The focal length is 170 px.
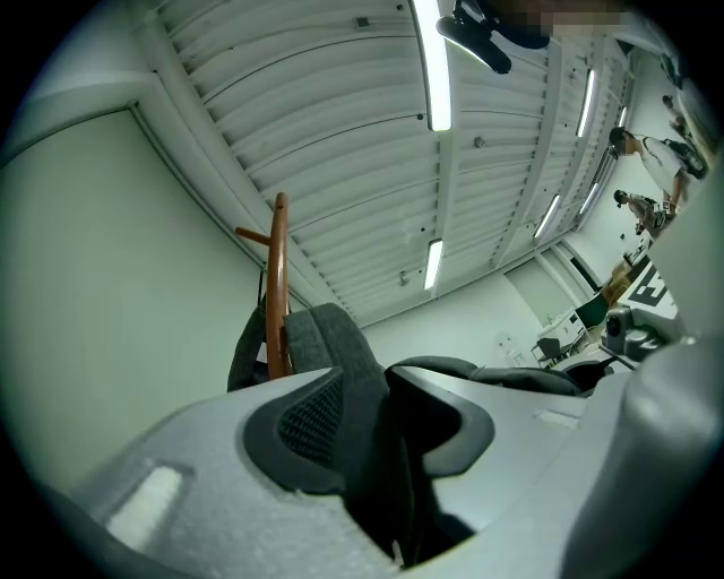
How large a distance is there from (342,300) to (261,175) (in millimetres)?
2279

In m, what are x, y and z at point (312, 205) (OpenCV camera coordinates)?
(-0.510, -0.806, 1.561)

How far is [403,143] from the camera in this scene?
50.66 inches

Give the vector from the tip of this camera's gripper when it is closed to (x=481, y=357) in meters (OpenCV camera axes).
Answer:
(2.306, 1.367, 2.736)

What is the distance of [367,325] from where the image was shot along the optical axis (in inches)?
143.52

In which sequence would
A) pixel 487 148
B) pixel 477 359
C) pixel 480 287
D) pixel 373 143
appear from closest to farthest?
1. pixel 373 143
2. pixel 487 148
3. pixel 477 359
4. pixel 480 287

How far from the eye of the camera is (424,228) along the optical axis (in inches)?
88.11

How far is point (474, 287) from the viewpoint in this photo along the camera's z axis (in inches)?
142.23

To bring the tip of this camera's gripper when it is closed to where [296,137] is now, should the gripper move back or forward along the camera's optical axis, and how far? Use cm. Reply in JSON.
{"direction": "forward", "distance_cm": 93.6}

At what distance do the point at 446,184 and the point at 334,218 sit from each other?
1.283 metres

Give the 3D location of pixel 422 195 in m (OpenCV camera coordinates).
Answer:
(0.679, -1.067, 1.797)

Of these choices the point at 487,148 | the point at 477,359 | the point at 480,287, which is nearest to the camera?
the point at 487,148

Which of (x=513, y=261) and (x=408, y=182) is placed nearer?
(x=408, y=182)

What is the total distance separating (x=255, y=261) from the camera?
1438 mm

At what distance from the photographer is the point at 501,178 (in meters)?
1.776

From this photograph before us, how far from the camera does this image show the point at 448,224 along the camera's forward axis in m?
2.035

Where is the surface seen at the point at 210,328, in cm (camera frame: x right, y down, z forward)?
(-87.8, 24.3, 77.0)

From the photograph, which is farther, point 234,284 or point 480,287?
point 480,287

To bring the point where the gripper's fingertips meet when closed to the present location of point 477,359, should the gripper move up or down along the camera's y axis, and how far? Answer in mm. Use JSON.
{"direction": "down", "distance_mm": 1385}

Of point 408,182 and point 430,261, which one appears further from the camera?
point 430,261

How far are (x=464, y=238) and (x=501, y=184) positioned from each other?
40.68 inches

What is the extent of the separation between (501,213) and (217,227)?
3.831m

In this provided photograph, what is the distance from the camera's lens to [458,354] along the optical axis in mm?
2996

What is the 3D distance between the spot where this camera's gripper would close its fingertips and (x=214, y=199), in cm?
155.0

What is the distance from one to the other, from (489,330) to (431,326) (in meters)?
1.262

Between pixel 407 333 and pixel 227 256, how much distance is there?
129.75 inches

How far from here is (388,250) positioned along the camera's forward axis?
239.1 cm
